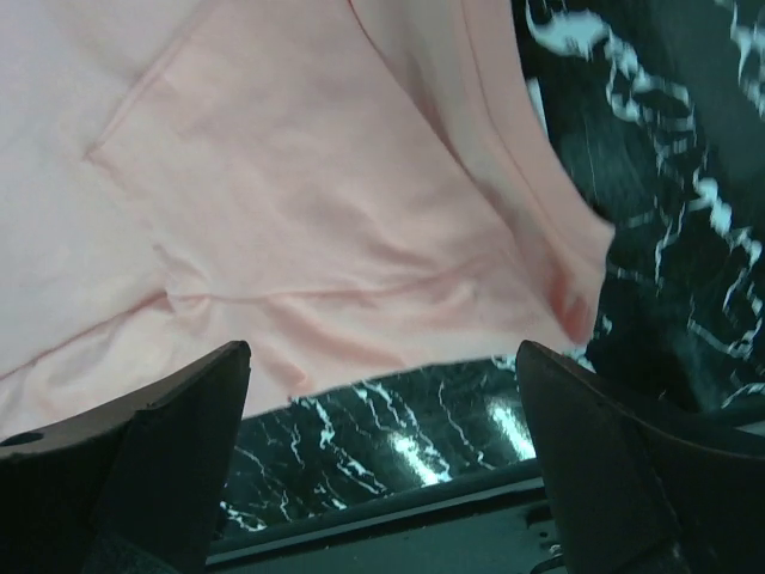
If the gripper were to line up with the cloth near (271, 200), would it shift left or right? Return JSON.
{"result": "left"}
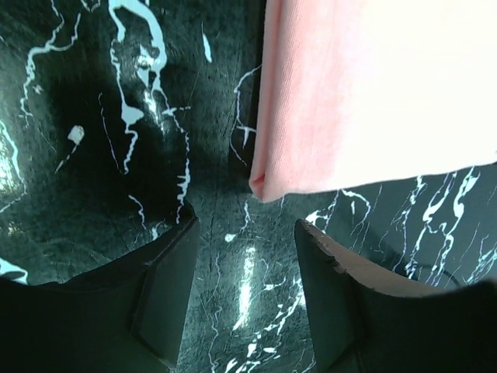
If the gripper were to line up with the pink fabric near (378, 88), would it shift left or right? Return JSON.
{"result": "right"}
